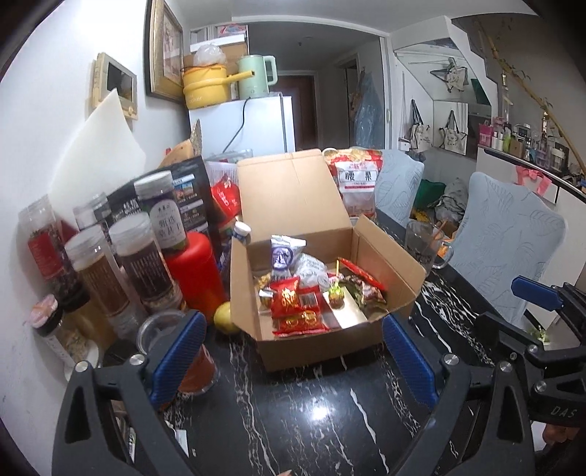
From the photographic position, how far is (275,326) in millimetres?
368

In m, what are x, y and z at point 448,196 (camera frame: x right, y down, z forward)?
(1.507, -0.492, 1.743)

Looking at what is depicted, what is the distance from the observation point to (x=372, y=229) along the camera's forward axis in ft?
1.36

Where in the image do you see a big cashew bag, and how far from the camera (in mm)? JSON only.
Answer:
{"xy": [357, 183], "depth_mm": 581}

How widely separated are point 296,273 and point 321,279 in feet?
0.15

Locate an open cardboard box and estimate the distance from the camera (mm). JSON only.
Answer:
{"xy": [319, 352], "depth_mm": 285}

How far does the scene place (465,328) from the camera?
307 mm

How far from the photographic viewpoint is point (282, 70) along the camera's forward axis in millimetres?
2929

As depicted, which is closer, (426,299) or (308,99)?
(426,299)

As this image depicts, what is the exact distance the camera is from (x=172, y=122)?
2.704 ft

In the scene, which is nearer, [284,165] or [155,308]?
[155,308]

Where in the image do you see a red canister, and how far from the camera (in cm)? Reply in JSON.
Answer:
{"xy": [194, 271], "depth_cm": 32.2}

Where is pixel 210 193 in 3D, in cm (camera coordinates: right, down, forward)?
(-16.7, -11.1, 43.4)

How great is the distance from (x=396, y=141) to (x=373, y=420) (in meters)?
2.19

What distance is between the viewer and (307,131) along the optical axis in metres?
3.61

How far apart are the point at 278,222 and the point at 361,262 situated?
198 mm

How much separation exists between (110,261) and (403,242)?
2.141 ft

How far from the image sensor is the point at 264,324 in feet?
1.23

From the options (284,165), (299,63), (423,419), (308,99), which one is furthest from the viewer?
(308,99)

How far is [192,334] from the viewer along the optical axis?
94 millimetres

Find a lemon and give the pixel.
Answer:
(227, 317)
